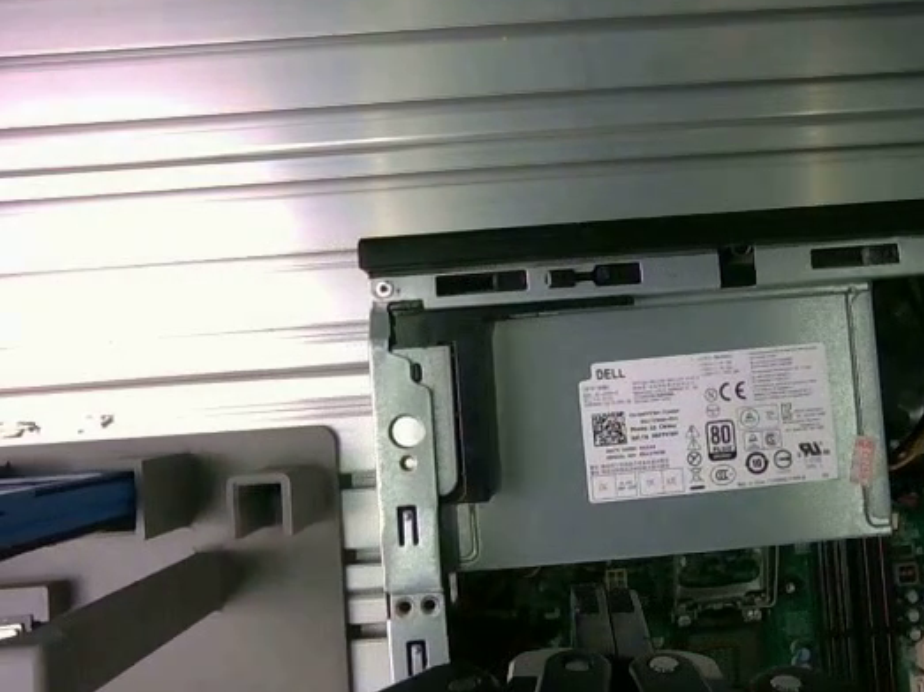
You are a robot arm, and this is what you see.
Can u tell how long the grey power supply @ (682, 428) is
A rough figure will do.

Best guess, 0.12 m.

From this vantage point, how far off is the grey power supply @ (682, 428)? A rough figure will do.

Depth: 0.22 m.

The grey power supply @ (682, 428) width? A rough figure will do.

I'd put it at 0.08 m.

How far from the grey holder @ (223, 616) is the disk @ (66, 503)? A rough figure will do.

The distance is about 0.11 m.

